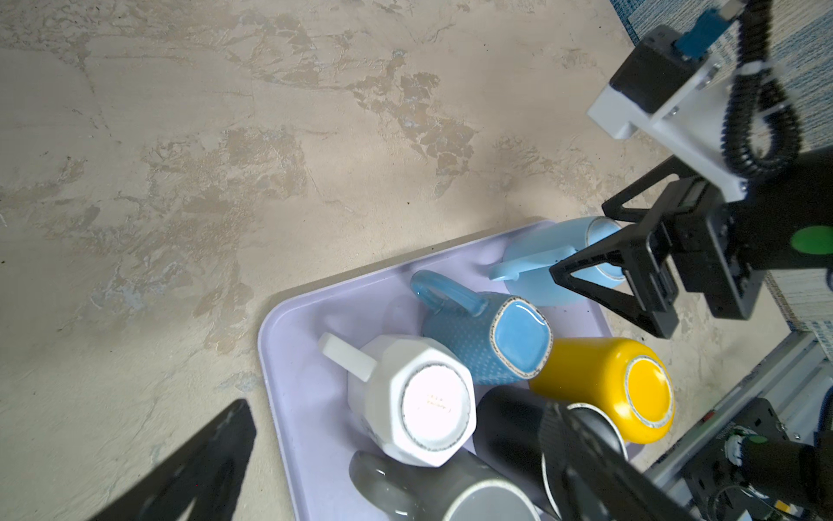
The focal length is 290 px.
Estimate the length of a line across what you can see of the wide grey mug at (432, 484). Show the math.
True span ≈ 10.0 cm
Edges: (354, 484), (514, 484)
Span in pixels = 514 − 354 = 160 px
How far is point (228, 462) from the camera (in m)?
0.08
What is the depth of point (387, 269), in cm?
29.5
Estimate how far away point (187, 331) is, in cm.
24.3
